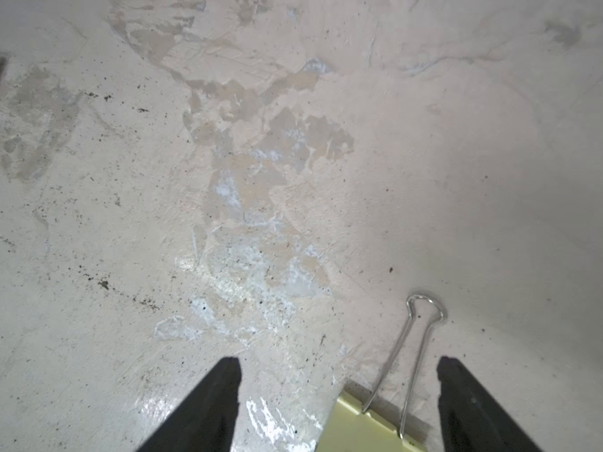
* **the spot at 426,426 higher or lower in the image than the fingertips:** lower
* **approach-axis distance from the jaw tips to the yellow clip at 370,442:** 0.031 m
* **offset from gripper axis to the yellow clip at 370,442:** 0.016 m to the right, 0.092 m down
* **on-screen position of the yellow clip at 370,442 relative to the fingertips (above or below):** below
